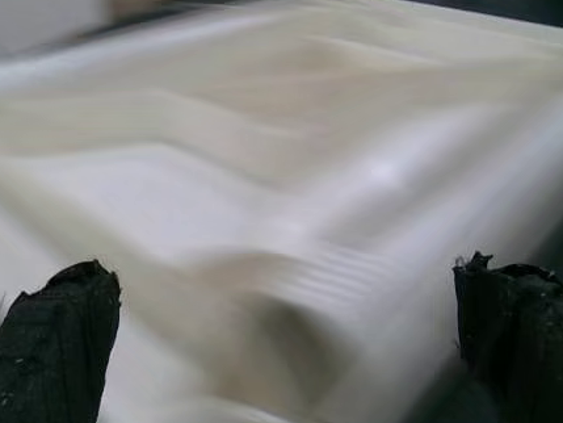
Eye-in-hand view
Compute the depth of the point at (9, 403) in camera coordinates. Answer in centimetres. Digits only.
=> 5.9
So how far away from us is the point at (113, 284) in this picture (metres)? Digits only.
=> 0.100
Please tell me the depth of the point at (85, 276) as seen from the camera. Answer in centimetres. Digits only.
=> 9.3
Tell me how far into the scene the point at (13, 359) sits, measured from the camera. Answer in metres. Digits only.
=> 0.065
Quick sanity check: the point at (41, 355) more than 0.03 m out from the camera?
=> yes
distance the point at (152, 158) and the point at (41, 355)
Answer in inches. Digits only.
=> 8.4
